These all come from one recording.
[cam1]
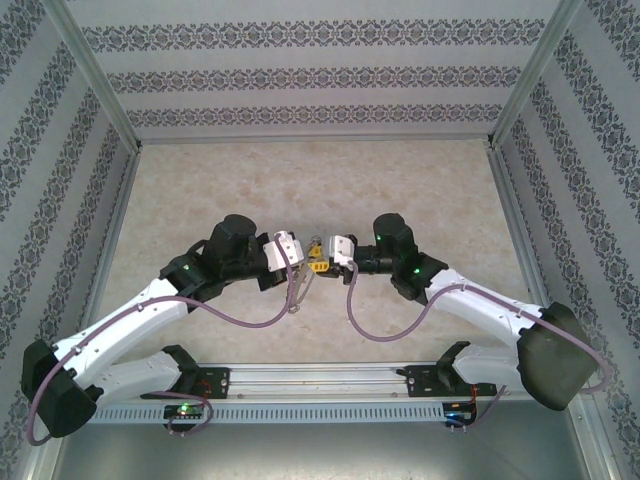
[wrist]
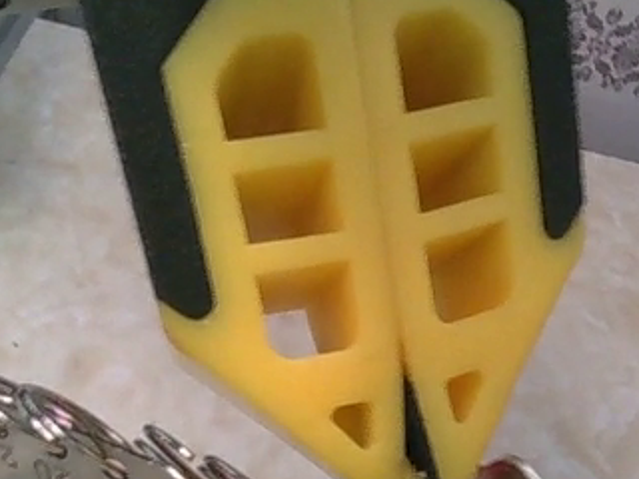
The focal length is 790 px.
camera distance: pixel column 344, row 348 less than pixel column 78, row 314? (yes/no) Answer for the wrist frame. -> Yes
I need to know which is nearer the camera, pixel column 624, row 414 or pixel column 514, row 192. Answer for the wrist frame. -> pixel column 514, row 192
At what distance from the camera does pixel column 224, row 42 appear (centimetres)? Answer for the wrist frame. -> 8.1
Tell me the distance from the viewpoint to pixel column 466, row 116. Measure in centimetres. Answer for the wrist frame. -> 8.8
